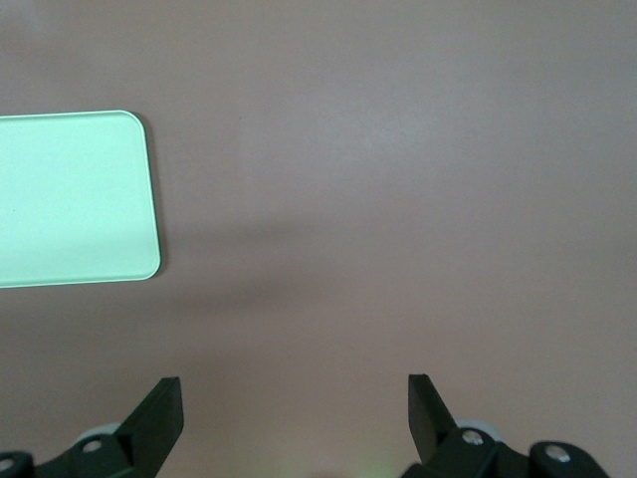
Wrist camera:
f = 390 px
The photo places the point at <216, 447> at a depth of 694mm.
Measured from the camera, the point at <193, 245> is 627mm away.
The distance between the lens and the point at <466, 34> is 575mm.
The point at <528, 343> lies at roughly 666mm from the camera.
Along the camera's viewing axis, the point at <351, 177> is 611mm out.
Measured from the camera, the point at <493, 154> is 608mm away.
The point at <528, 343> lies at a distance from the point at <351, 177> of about 421mm.
